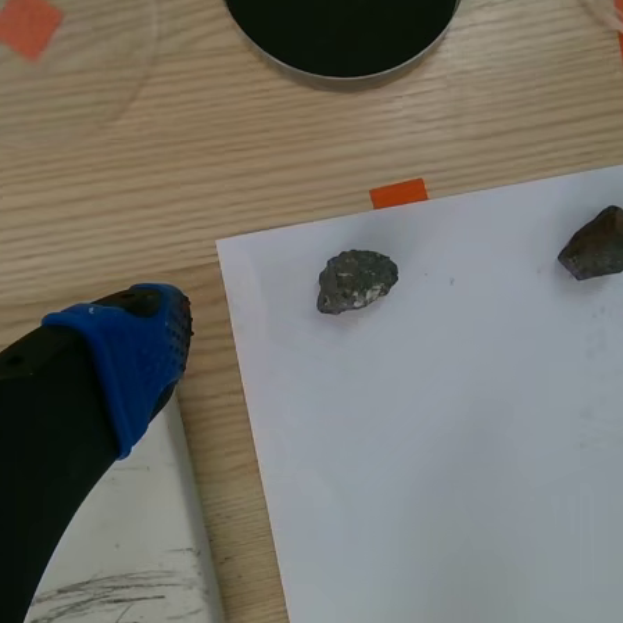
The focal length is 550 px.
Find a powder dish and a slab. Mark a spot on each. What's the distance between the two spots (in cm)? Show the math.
Powder dish: at (340, 10), depth ≈ 19.3 cm
Slab: at (151, 573), depth ≈ 18.1 cm
Offset across the image ≈ 20.5 cm
Depth offset = 19.3 − 18.1 = 1.2 cm
Straight-line distance = √(offset across the image² + depth offset²) = √(20.5² + 1.2²) = 20.5 cm
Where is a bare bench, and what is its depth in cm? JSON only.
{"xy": [193, 171], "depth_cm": 19.3}
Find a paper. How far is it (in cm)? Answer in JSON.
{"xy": [469, 490], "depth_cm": 19.9}
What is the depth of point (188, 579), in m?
0.181
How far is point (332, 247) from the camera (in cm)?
19.6
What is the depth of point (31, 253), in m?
0.191
